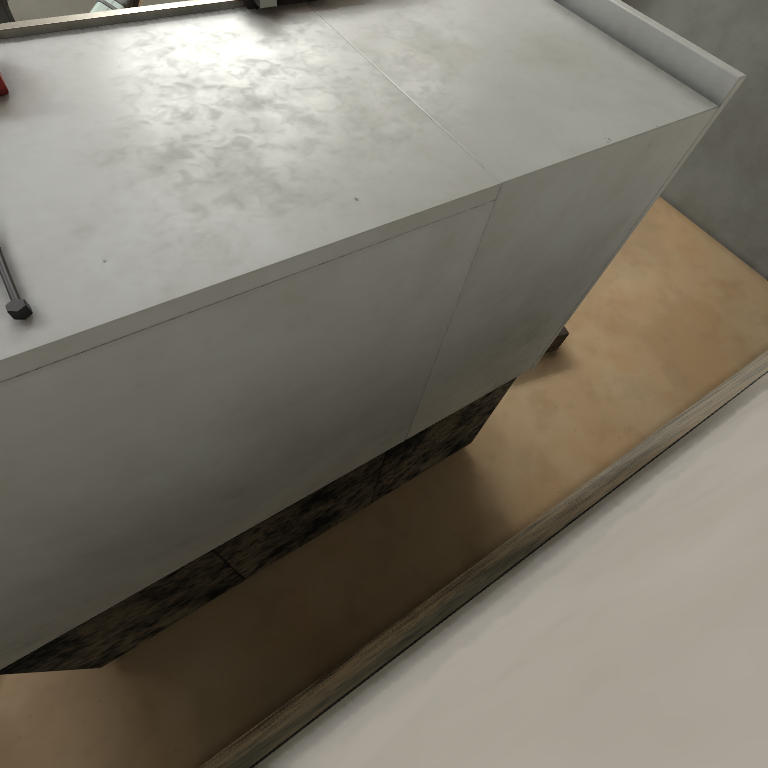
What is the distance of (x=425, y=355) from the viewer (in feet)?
2.981

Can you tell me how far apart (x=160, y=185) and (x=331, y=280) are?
0.221m

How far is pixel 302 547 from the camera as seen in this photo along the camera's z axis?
1803mm

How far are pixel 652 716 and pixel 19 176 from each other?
69.3cm

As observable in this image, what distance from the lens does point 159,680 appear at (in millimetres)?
1538

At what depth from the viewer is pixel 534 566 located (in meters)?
0.575

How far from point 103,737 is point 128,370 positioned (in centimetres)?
161.6

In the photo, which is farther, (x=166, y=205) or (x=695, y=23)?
(x=695, y=23)

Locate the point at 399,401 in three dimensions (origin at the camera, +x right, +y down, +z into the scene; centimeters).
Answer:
(3.5, 4.0, 103.4)

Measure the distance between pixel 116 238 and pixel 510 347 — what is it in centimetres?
93.7

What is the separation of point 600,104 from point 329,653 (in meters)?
1.764

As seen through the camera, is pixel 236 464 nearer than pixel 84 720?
Yes

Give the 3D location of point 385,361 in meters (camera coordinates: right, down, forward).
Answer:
(0.003, -0.041, 0.826)

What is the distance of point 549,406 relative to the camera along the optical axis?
2.267m

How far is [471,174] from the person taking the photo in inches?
23.67

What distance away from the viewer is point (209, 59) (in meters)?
0.673

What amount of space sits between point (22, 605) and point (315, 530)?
38.77 inches

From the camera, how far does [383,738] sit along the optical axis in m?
0.285

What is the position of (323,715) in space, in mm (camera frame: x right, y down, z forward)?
(-79, 432, 593)

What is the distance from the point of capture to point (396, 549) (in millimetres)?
1839

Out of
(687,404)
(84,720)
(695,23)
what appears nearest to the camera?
(84,720)

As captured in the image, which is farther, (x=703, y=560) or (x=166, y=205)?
(x=166, y=205)

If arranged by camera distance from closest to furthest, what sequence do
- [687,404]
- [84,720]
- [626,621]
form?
[626,621], [84,720], [687,404]
